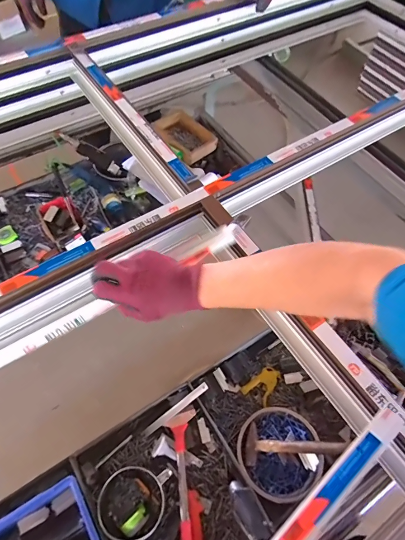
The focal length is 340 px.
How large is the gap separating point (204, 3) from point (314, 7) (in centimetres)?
54.9

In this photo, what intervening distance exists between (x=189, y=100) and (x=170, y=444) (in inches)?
53.01

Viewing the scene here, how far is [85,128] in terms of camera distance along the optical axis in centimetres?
124.9

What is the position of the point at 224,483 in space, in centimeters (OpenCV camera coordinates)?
(5.6, 53.6, 86.0)

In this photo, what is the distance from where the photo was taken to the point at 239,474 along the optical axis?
33.88 inches

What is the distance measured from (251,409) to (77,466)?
467 mm

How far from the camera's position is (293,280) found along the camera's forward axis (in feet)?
1.416

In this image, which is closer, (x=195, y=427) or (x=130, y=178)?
(x=195, y=427)

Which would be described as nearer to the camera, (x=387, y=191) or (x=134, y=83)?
(x=387, y=191)

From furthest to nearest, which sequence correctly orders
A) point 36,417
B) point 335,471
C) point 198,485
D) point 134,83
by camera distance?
point 134,83, point 36,417, point 198,485, point 335,471

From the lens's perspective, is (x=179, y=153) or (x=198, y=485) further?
(x=179, y=153)

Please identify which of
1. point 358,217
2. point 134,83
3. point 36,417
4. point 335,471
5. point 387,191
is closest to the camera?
point 335,471

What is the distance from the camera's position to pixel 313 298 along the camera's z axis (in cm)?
42.2

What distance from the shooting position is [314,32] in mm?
1412

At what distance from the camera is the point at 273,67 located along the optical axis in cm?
121.1

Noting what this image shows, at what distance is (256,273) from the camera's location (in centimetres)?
45.5

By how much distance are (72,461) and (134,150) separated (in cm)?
75.1

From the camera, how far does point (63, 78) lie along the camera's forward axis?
92.0 centimetres

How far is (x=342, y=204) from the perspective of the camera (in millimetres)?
1143

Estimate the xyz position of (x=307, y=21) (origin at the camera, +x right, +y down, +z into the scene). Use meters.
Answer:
(0.417, -0.989, 1.363)

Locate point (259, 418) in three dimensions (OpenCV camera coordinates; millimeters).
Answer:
(150, 390, 901)

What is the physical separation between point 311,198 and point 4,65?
96.8cm

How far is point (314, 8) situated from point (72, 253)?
1382 mm
